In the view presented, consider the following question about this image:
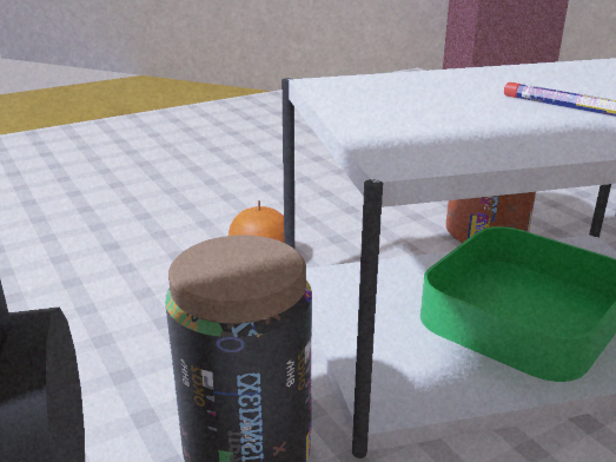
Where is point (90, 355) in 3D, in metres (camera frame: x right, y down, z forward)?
(-0.183, 0.104, 0.557)

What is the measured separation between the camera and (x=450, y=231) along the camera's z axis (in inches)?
29.18

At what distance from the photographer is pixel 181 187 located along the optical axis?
0.870 m

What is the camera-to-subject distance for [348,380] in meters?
0.507

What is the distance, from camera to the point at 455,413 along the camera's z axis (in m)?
0.476

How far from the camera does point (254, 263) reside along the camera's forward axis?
1.310ft

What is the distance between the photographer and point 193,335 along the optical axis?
37.4cm

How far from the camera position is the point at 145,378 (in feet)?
1.739

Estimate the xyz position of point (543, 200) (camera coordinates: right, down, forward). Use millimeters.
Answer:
(289, -36, 835)

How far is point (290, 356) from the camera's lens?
0.389 metres

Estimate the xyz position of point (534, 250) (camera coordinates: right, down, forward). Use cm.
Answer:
(21.3, 1.9, 64.0)

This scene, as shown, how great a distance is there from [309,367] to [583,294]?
316mm

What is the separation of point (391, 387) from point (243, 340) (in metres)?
0.174

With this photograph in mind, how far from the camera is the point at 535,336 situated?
0.499m
